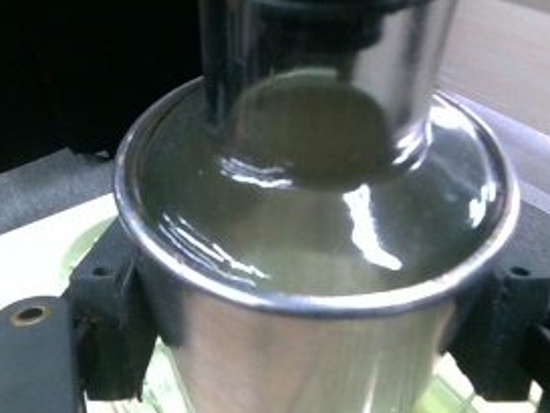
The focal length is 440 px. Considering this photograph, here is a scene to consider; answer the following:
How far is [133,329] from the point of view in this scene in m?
0.076

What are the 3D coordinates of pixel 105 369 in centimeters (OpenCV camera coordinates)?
(-3.0, 2.9, 7.5)

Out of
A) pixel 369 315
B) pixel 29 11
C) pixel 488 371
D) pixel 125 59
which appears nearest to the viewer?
pixel 369 315

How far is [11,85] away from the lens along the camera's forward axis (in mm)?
1211

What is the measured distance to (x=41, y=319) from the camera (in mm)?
65

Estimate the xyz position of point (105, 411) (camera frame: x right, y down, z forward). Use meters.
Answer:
(-0.137, 0.166, 0.348)

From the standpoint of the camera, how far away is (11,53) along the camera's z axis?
1159 mm

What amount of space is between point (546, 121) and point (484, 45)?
0.322m

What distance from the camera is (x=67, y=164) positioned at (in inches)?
61.91

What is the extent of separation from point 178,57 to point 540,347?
153.8 centimetres

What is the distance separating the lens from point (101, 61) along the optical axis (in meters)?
1.312

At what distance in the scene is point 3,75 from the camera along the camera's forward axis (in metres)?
1.180

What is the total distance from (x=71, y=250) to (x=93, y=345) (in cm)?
23.4

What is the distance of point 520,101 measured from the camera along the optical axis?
1.483 m

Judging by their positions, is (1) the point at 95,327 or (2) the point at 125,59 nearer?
(1) the point at 95,327

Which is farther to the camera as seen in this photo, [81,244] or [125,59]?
[125,59]

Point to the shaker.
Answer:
(301,293)

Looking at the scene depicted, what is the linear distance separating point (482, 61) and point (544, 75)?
200 millimetres
